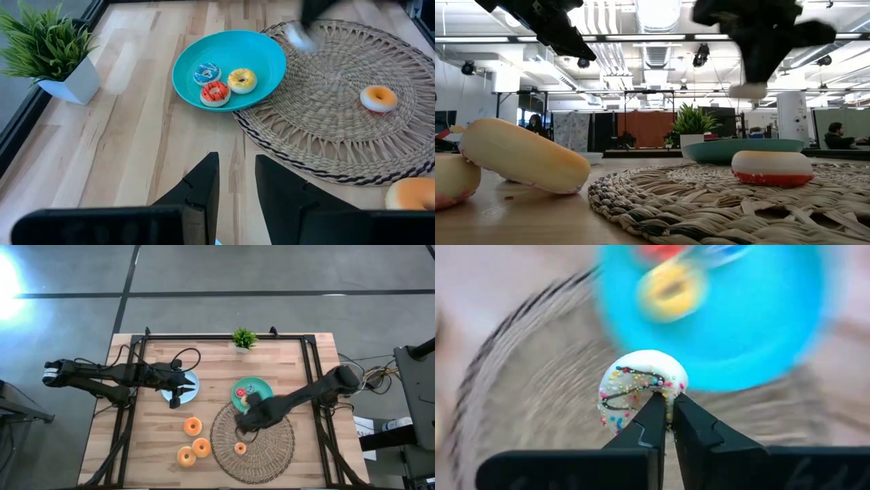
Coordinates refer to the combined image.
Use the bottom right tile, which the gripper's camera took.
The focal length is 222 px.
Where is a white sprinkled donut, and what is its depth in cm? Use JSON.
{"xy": [641, 392], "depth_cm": 10.3}
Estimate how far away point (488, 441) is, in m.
0.220
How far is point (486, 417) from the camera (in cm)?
21.9
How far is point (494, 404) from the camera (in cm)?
21.8
